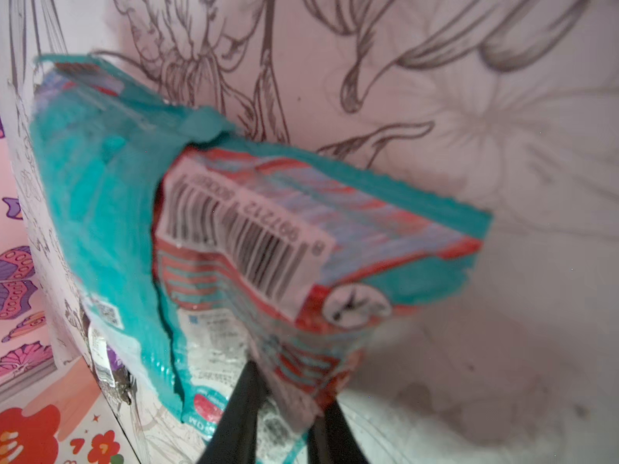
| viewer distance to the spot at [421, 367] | 7.5 cm |
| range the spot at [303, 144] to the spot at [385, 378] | 6.9 cm |
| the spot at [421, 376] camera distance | 7.6 cm |
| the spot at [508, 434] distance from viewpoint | 6.9 cm |
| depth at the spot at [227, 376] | 9.1 cm |
